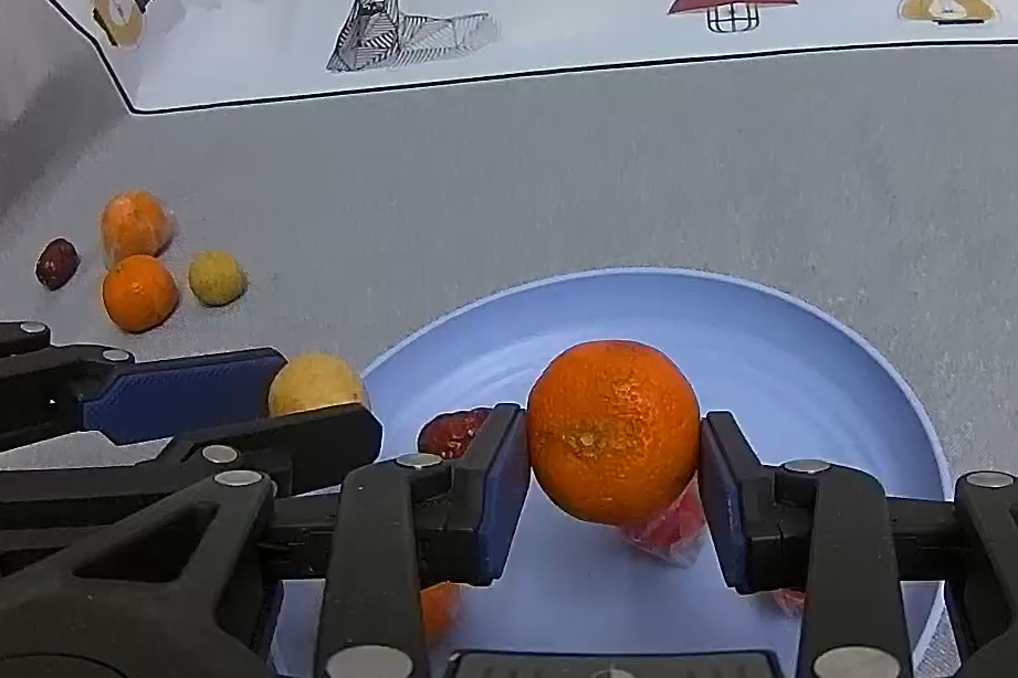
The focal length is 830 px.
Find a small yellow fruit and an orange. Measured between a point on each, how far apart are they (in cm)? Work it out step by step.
Small yellow fruit: at (312, 383), depth ≈ 18.7 cm
Orange: at (612, 413), depth ≈ 13.4 cm
Difference in the image plane ≈ 7.2 cm
Depth difference = 18.7 − 13.4 = 5.3 cm
Straight-line distance = √(difference in the image plane² + depth difference²) = √(7.2² + 5.3²) = 8.9 cm
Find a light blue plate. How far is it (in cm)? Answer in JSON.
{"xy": [803, 383], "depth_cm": 25.9}
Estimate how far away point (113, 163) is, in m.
0.478
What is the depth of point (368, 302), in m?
0.344
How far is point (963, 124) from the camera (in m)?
0.381
